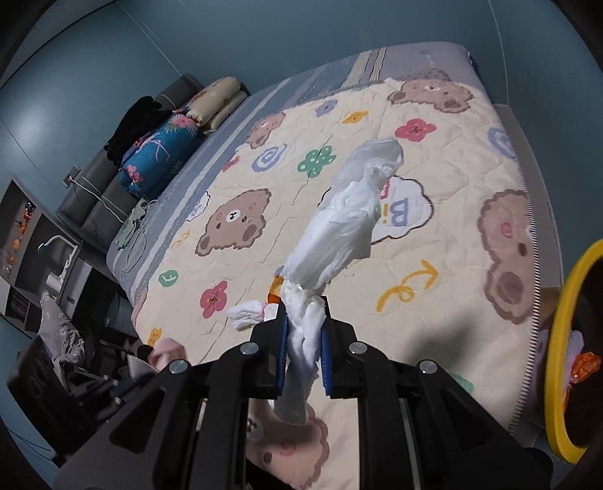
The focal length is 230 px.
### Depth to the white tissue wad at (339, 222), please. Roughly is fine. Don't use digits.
seventy-seven millimetres

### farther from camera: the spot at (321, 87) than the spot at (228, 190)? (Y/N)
Y

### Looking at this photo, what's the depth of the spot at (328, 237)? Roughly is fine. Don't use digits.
seventy-eight millimetres

